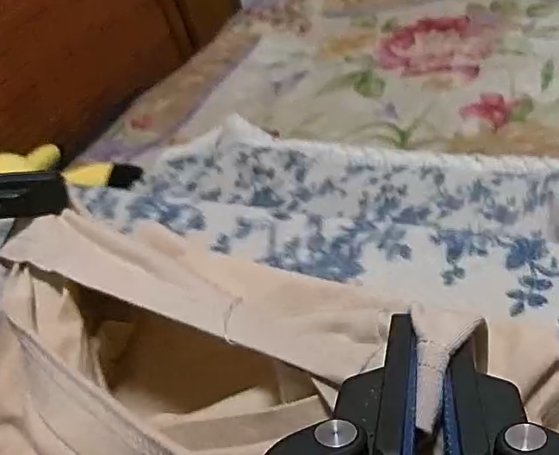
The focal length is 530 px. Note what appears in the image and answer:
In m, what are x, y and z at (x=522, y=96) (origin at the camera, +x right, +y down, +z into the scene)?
(0.388, -0.213, 0.779)

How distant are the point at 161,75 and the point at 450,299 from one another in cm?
125.6

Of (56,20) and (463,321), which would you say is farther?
(56,20)

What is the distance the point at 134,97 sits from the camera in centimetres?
116.0

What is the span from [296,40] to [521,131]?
0.680 metres

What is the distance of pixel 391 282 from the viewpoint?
0.250 m

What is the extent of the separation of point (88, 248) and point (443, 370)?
0.177 meters

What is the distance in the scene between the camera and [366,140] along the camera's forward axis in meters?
0.820

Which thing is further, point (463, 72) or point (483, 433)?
point (463, 72)

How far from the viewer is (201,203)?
0.352m

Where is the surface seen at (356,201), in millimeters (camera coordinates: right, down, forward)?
(103, -35, 712)

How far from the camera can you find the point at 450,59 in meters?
0.951

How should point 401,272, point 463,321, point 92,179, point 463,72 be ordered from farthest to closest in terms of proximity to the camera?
1. point 463,72
2. point 92,179
3. point 401,272
4. point 463,321

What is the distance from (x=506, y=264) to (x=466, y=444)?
171 mm

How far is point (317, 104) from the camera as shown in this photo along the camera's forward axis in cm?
95.8

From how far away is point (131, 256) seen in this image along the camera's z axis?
0.743ft

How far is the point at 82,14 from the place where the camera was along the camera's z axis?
43.50 inches

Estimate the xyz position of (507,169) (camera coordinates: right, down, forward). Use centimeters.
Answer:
(29.5, -7.5, 64.3)

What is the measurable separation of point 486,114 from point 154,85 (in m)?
0.744

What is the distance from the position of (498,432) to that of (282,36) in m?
1.263

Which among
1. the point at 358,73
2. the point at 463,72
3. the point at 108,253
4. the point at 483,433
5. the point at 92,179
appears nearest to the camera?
the point at 483,433

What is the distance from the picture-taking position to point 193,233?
0.334m

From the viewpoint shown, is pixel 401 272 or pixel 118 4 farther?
pixel 118 4
